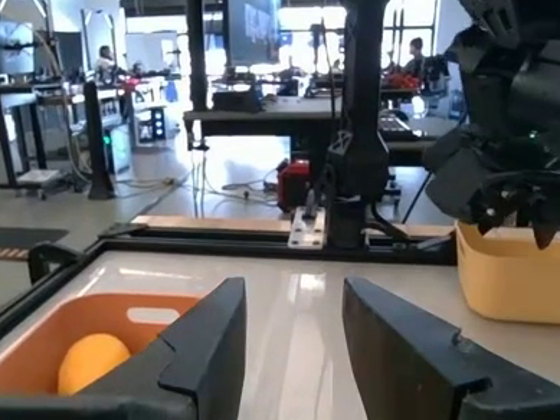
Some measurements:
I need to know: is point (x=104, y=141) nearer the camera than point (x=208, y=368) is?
no

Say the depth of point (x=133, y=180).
It's roughly 4.72 meters from the lens.

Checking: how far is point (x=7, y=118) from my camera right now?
It's roughly 4.24 meters from the lens.

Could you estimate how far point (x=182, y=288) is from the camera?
It's 0.59 meters away.

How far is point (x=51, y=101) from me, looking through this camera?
4.29 meters.

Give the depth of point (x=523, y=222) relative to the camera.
It's roughly 0.44 meters from the lens.

